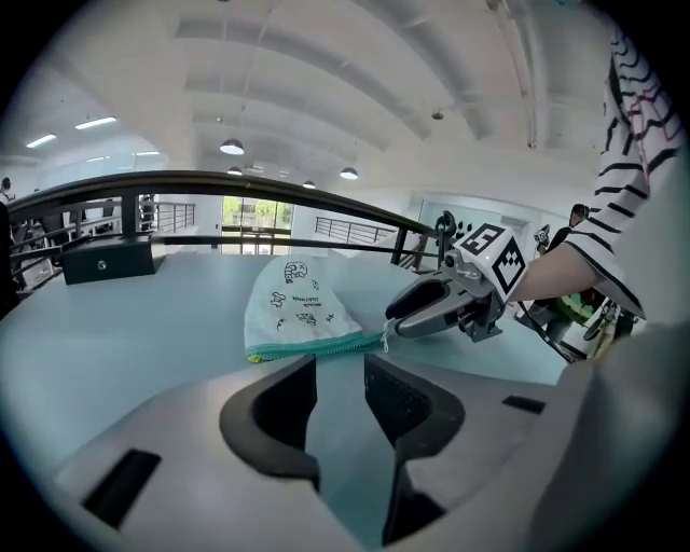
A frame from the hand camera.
1. What's nearer the camera in this picture, point (372, 143) or point (353, 237)?
point (372, 143)
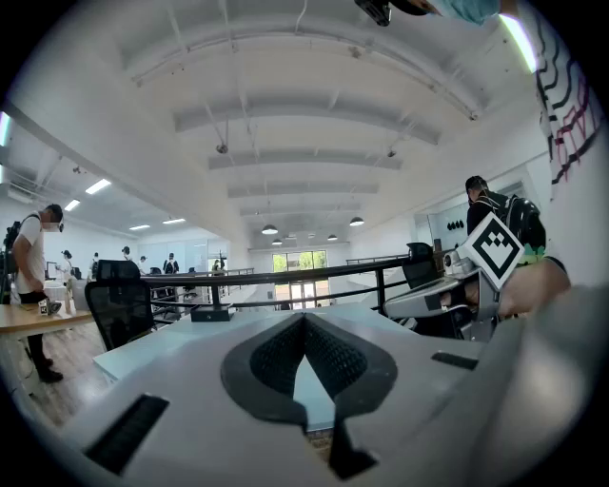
2. What's nearer the camera in this picture, point (383, 155) or point (322, 286)?
point (383, 155)
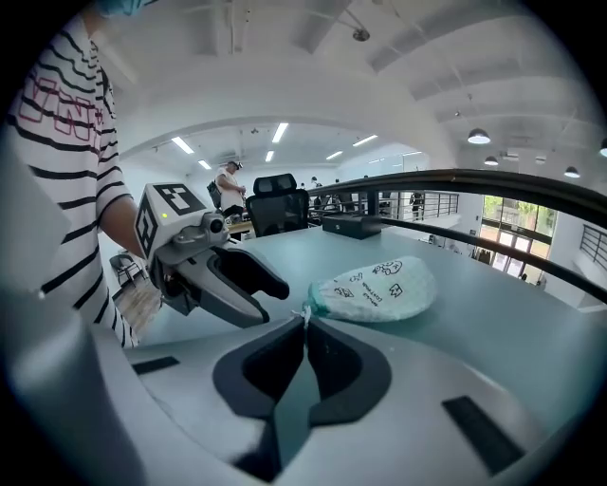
3. What's nearer the camera in this picture, point (174, 210) or point (276, 244)?
point (174, 210)
